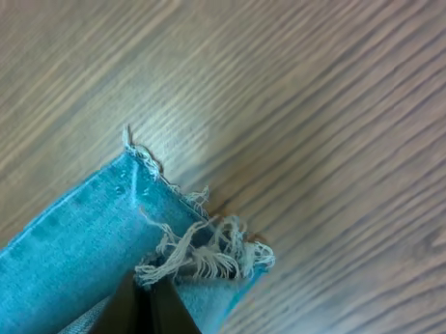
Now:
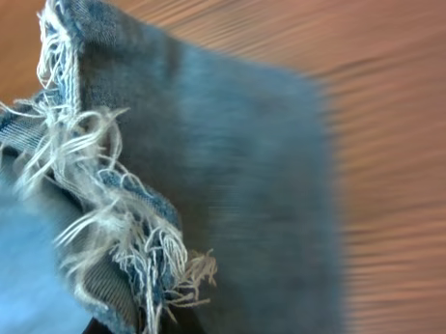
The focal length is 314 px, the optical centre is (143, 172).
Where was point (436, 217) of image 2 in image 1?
[353, 311]
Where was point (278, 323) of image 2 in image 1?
out of view
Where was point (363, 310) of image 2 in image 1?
out of view
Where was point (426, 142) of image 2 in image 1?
[302, 231]
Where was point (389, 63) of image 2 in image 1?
[227, 158]
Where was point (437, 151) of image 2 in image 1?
[318, 237]
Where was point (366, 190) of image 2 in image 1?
[268, 305]
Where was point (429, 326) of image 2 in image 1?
out of view
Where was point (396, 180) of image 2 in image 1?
[293, 284]
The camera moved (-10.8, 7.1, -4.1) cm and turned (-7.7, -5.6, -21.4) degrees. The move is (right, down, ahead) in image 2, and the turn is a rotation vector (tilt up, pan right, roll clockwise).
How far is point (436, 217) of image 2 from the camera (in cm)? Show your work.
Match in image 1: (353, 311)
Lens distortion: small
Corrected for the turn = (353, 311) rotated by (7.7, 5.6, 21.4) degrees = (325, 342)
Disparity in y = 342 - 217 = 125 px
Pixels from centre = 342 - 172 = 170 px
Depth = (focal length * move down - pixels from centre * move ahead) / disparity = (314 * 7.1 - 170 * (-4.1)) / 125 = (2229.4 - (-697)) / 125 = 2926.4 / 125 = 23.4 cm
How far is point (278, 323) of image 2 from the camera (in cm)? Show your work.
Match in image 1: out of view, so can't triangulate
Depth by eye: about 26.4 cm
